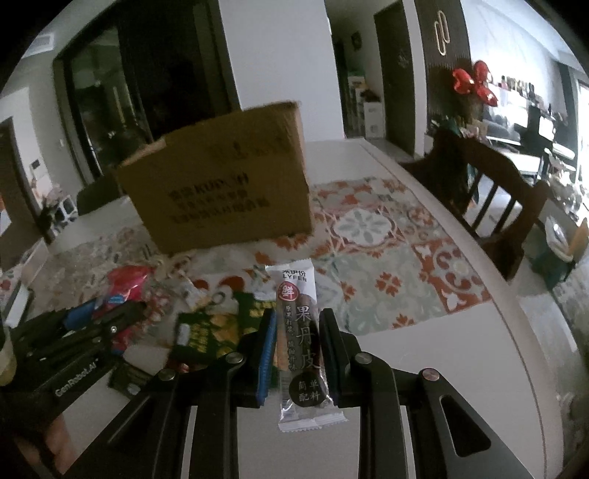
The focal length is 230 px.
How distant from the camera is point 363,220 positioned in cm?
28.6

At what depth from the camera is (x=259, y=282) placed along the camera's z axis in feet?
0.76

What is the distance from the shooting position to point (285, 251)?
0.26m

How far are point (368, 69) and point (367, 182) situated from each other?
376.6 cm

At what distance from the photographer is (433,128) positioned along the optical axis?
67.19 inches

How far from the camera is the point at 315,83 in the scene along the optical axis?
1049 millimetres

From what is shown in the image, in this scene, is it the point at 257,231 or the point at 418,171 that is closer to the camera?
the point at 257,231

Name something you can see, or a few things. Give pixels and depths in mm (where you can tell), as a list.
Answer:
- slim fruit-leather bar (300, 343): 108 mm
- desk (386, 354)
- green packet (217, 332): 170 mm
- dark wooden chair (489, 191)

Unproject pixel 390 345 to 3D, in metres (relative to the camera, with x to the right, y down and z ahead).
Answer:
(0.073, 0.073, 0.159)

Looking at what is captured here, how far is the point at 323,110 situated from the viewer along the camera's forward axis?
3.819ft

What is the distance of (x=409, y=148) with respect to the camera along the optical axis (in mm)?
2379

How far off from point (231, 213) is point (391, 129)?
3317 mm

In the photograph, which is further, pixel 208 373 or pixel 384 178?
pixel 384 178

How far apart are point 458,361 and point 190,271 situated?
30.2 cm

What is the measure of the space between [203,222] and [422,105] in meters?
2.57

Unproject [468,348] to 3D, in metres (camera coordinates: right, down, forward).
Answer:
(0.141, 0.078, 0.137)

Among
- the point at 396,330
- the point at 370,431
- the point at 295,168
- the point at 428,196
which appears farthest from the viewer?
the point at 428,196

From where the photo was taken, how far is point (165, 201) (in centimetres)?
23.7
